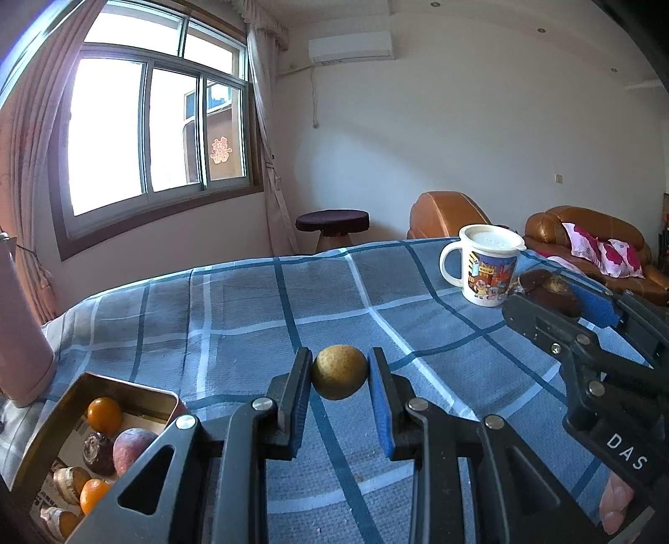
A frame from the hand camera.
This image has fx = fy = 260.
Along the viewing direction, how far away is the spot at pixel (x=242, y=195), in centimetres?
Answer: 191.9 cm.
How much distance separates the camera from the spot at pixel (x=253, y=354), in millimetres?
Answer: 256 mm.
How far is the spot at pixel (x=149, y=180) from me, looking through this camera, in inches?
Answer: 41.3 in.
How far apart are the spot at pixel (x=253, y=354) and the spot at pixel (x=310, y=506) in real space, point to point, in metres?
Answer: 0.169 m.
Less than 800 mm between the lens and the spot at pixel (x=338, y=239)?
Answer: No.
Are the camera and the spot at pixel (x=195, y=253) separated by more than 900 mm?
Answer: Yes.
